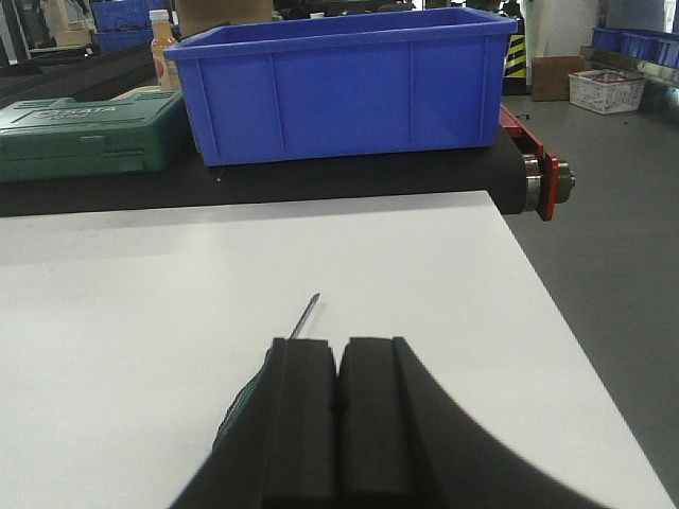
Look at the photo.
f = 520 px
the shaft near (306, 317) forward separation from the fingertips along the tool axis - 333 mm
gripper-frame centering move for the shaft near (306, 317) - Left by 28 mm, down by 177 mm
